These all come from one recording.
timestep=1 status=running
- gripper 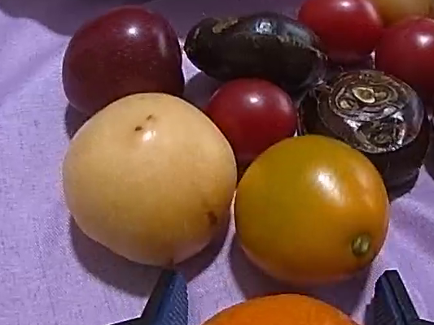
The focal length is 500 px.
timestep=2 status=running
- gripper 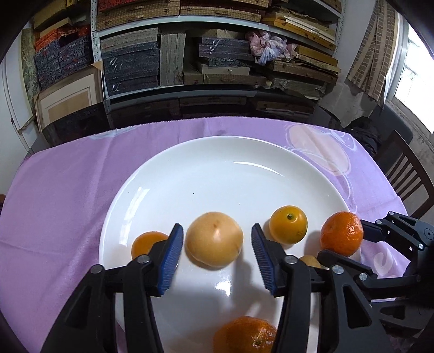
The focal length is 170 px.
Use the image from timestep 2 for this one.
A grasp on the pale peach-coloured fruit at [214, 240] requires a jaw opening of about 4.5 cm.
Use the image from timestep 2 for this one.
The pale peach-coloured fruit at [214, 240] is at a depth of 11.7 cm.
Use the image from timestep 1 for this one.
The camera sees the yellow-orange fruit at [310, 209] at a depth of 10.9 cm.
